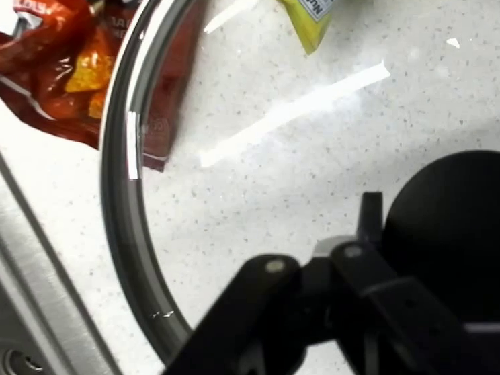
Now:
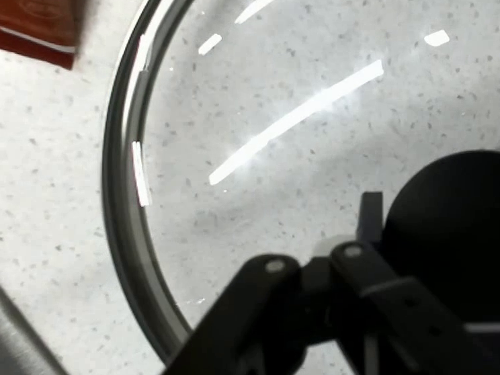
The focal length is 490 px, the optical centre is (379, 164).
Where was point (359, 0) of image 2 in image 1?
[363, 147]
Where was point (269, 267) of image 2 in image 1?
on the gripper
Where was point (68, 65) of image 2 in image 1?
[162, 169]
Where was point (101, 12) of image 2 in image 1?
[188, 135]
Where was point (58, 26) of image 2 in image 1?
[161, 146]
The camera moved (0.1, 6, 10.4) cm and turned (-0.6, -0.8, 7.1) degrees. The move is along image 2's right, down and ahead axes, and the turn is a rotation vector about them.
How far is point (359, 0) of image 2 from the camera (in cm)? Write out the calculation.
Match in image 1: (363, 147)
Lens distortion: small
With the camera's turn undone = (363, 147) rotated by (0.6, 0.8, -7.1) degrees = (368, 144)
Parallax in y = 144 − 0 = 144 px
Pixels from centre = 144 − 164 = -20 px
Depth = (focal length × move down − pixels from centre × move ahead) ÷ parallax = (490 × 6 − (-20) × 10.4) ÷ 144 = (2940 − (-208)) ÷ 144 = 3148 ÷ 144 = 21.9 cm
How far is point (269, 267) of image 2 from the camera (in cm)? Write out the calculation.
Match in image 1: it moves with the camera, so can't triangulate
Depth by eye ≈ 11.5 cm
